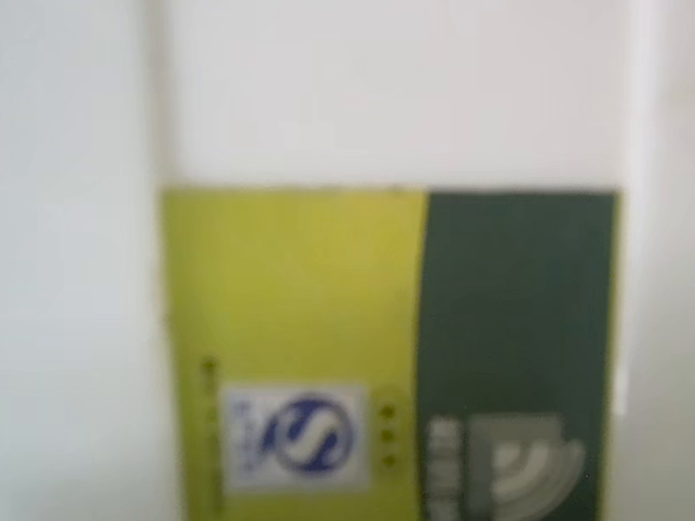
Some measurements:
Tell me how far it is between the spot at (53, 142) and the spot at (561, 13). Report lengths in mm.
44 mm
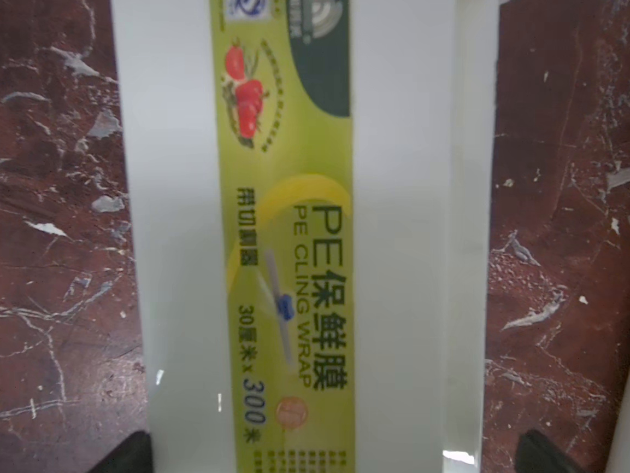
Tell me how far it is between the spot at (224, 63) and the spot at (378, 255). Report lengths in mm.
52 mm
